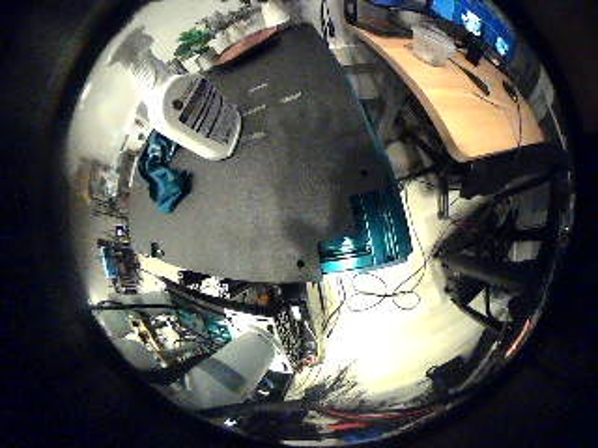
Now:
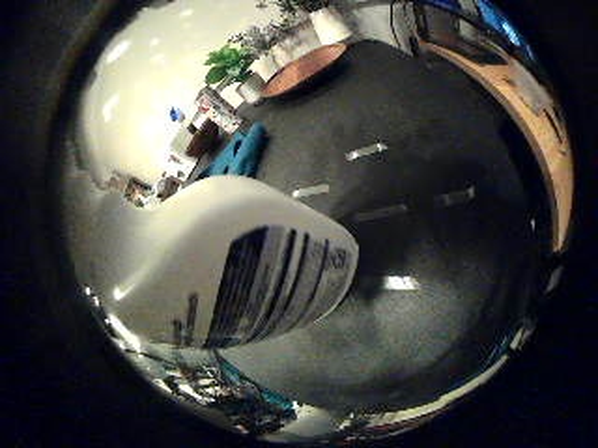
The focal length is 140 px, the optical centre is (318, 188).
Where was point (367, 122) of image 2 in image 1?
[265, 75]
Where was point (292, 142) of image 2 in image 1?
[226, 90]
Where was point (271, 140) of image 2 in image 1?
hidden
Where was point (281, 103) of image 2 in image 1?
[226, 69]
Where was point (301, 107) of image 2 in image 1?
[237, 71]
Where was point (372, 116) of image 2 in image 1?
[269, 72]
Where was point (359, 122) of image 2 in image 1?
[262, 75]
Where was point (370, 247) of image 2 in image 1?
[247, 124]
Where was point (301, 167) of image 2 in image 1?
hidden
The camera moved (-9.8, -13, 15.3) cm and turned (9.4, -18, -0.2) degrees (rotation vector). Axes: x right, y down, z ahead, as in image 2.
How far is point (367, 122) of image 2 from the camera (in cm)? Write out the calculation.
Match in image 1: (265, 75)
Lens distortion: too large to triangulate
Estimated depth ~ 17.6 cm
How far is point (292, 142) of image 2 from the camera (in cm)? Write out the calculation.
Match in image 1: (226, 90)
Lens distortion: too large to triangulate
Estimated depth ~ 23.1 cm
